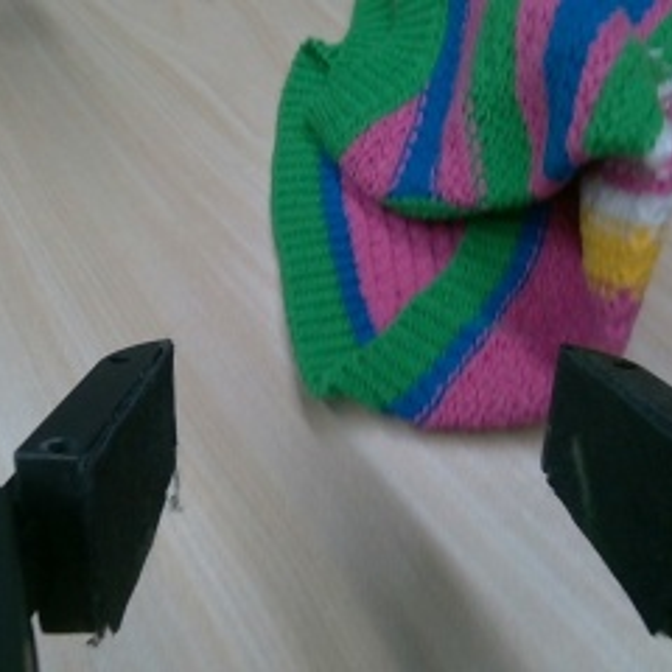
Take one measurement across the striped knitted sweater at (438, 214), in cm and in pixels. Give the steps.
Physical size ≈ 11.0 cm
Edge pixels: (273, 214), (670, 214)
Size in the image = 670 − 273 = 397 px
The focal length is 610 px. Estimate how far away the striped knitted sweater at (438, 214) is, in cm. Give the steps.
Distance from the camera = focal length × physical size / size in the image = 610 × 11.0 / 397 = 16.9 cm
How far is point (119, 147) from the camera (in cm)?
22.4
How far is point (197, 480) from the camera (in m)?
0.161
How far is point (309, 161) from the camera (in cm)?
20.3
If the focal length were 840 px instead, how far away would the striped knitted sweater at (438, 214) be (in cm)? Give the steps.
Distance from the camera = focal length × physical size / size in the image = 840 × 11.0 / 397 = 23.3 cm
